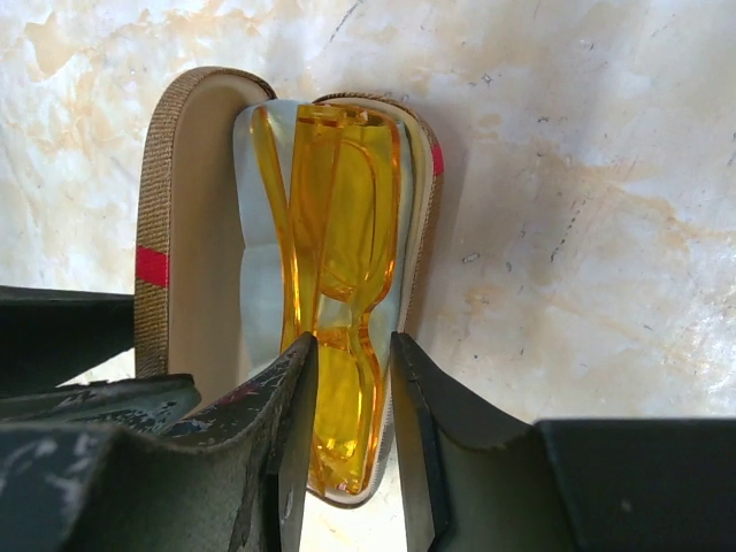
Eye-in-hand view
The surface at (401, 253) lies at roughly 139 millimetres from the camera.
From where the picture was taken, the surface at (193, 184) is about 126 millimetres away.
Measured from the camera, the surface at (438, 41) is 146 millimetres away.
